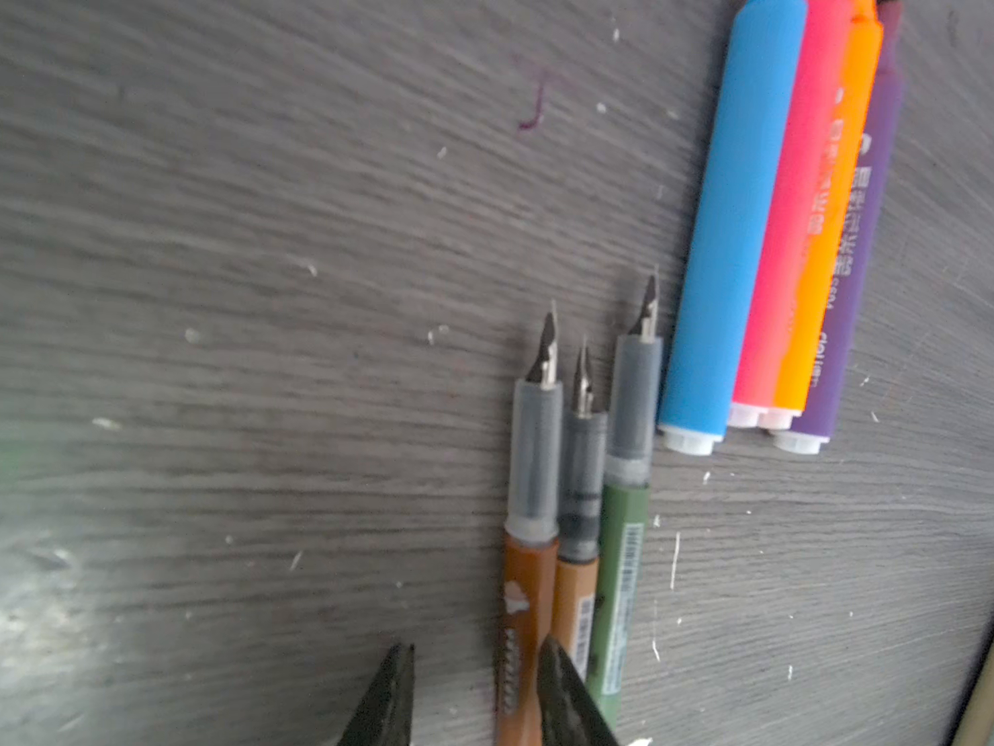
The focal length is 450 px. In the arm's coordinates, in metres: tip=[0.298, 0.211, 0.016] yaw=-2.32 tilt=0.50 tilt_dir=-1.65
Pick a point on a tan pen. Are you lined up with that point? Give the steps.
Tan pen: pixel (573, 600)
Where the gripper would land: (458, 637)
Offset right in the image ≈ 0.024 m
Offset up in the image ≈ 0.008 m
Image right, in the arm's axes = (cos(yaw), sin(yaw)) = (cos(-2.32), sin(-2.32)) = (-0.681, -0.732)
Image up, in the arm's axes = (-sin(yaw), cos(yaw)) = (0.732, -0.681)
Move = offset right × image right + offset up × image up = 0.024 × (-0.681, -0.732) + 0.008 × (0.732, -0.681) = (-0.010, -0.023) m
Goal = tip + move = (0.298, 0.211) + (-0.010, -0.023) = (0.288, 0.188) m
Distance to move = √((-0.010)² + (-0.023)²) = 0.025 m
Lined up (within 0.02 m)? 0.025 ≥ 0.02, so no
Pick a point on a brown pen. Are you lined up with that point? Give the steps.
Brown pen: pixel (527, 593)
Where the gripper would land: (458, 637)
Offset right in the image ≈ 0.012 m
Offset up in the image ≈ 0.012 m
Image right, in the arm's axes = (cos(yaw), sin(yaw)) = (cos(-2.32), sin(-2.32)) = (-0.681, -0.732)
Image up, in the arm's axes = (-sin(yaw), cos(yaw)) = (0.732, -0.681)
Move = offset right × image right + offset up × image up = 0.012 × (-0.681, -0.732) + 0.012 × (0.732, -0.681) = (0.001, -0.017) m
Goal = tip + move = (0.298, 0.211) + (0.001, -0.017) = (0.299, 0.194) m
Distance to move = √(0.001² + (-0.017)²) = 0.017 m
Lined up (within 0.02 m)? 0.017 < 0.02, so yes
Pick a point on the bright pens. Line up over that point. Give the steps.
Bright pens: pixel (771, 230)
Where the gripper would land: (458, 637)
Offset right in the image ≈ 0.078 m
Offset up in the image ≈ 0.086 m
Image right, in the arm's axes = (cos(yaw), sin(yaw)) = (cos(-2.32), sin(-2.32)) = (-0.681, -0.732)
Image up, in the arm's axes = (-sin(yaw), cos(yaw)) = (0.732, -0.681)
Move = offset right × image right + offset up × image up = 0.078 × (-0.681, -0.732) + 0.086 × (0.732, -0.681) = (0.010, -0.116) m
Goal = tip + move = (0.298, 0.211) + (0.010, -0.116) = (0.308, 0.095) m
Distance to move = √(0.010² + (-0.116)²) = 0.116 m
Lined up already (within 0.02 m)? 0.116 ≥ 0.02, so no
